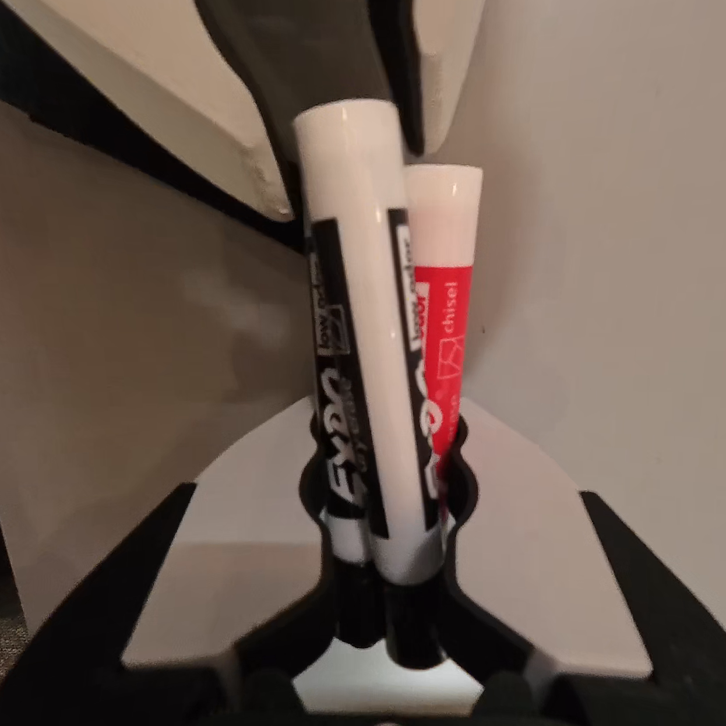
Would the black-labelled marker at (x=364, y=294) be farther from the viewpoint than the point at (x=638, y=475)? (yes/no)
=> No
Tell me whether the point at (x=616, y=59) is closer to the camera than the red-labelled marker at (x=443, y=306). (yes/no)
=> No
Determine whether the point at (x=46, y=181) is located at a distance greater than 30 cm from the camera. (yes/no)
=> No
